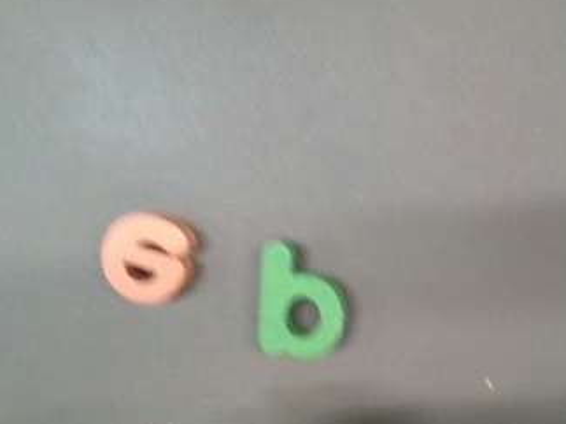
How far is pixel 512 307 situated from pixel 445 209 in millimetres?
34

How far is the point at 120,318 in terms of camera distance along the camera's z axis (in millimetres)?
217

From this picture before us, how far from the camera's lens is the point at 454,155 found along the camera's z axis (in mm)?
189

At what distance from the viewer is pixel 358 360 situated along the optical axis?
0.655 feet

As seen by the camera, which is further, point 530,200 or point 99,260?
point 99,260

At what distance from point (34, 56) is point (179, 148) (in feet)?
0.17

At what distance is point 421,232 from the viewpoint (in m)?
0.19

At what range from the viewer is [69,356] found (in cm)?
22.1

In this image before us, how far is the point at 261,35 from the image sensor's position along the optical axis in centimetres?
20.0

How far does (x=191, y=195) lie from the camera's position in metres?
0.21

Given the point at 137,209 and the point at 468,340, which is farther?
the point at 137,209

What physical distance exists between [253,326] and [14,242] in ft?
0.26

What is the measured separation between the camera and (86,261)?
8.57 inches

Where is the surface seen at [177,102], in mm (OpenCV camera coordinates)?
(-30, -32, 207)

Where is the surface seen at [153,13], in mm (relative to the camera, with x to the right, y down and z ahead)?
(-37, -58, 207)

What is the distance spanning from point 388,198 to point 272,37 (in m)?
0.06

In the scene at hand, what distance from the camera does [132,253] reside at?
0.20 m

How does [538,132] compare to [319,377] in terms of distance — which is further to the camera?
[319,377]

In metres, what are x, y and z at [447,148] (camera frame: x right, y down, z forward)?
(0.047, -0.018, 0.189)

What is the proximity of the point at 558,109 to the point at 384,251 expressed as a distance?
64 mm

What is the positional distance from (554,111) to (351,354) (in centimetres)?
9.2
